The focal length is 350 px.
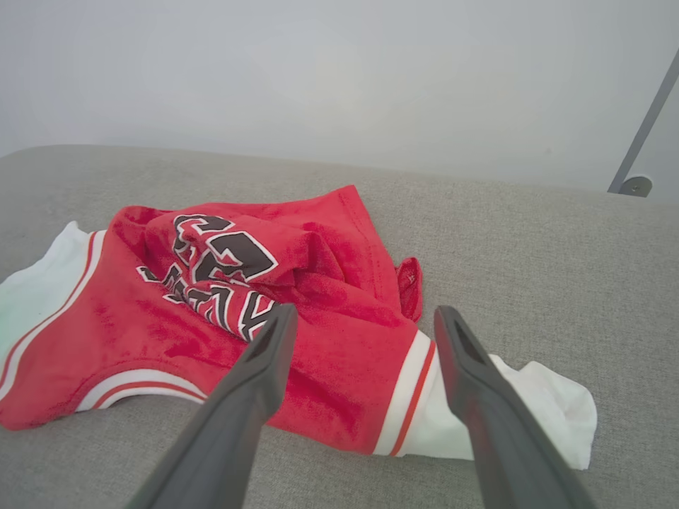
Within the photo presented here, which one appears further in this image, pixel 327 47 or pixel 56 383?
pixel 327 47

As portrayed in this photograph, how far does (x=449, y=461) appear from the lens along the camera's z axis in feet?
0.64

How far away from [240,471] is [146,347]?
0.631ft

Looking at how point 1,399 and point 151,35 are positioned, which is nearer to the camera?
point 1,399

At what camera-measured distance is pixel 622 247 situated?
0.28m

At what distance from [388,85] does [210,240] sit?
367 millimetres

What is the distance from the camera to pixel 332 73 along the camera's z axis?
0.50 m

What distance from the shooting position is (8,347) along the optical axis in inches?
11.10

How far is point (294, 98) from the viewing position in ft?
1.79

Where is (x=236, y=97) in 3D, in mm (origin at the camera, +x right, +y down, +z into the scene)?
(-167, -256, 576)

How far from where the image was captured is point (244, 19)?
0.48 m

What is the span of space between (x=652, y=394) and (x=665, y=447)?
0.03m

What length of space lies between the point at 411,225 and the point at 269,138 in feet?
1.28

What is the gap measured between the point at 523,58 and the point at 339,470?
0.47 meters

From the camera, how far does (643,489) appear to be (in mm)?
173

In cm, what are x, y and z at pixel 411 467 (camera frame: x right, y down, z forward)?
(4.2, 12.2, 19.7)

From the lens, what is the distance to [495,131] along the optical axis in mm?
482

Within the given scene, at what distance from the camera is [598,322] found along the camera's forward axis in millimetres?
237

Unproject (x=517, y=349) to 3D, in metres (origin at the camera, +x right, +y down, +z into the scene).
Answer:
(0.120, 0.064, 0.229)

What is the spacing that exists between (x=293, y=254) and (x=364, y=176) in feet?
0.62

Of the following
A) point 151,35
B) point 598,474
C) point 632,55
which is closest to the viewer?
point 598,474

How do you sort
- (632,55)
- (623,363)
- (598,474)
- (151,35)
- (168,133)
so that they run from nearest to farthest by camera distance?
(598,474) → (623,363) → (632,55) → (151,35) → (168,133)
